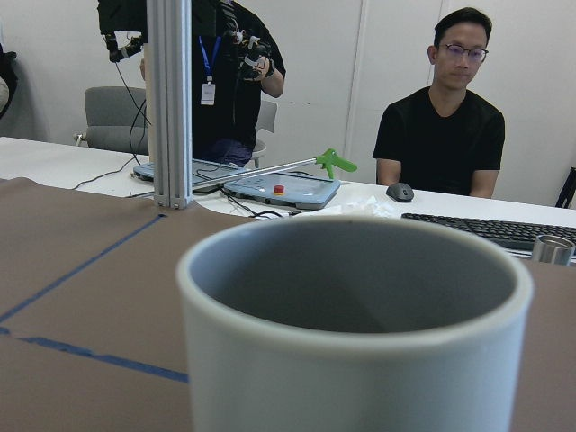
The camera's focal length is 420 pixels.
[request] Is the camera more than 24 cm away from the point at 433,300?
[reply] No
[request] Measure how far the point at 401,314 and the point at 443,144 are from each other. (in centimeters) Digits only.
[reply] 152.0
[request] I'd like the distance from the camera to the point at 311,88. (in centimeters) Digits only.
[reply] 248.8
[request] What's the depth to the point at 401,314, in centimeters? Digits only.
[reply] 12.0
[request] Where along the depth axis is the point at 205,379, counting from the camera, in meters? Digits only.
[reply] 0.080
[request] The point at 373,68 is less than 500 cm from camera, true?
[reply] Yes
